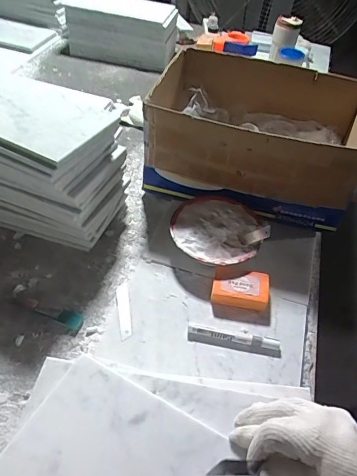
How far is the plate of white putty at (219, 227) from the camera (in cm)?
71.9
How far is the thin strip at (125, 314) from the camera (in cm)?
63.1
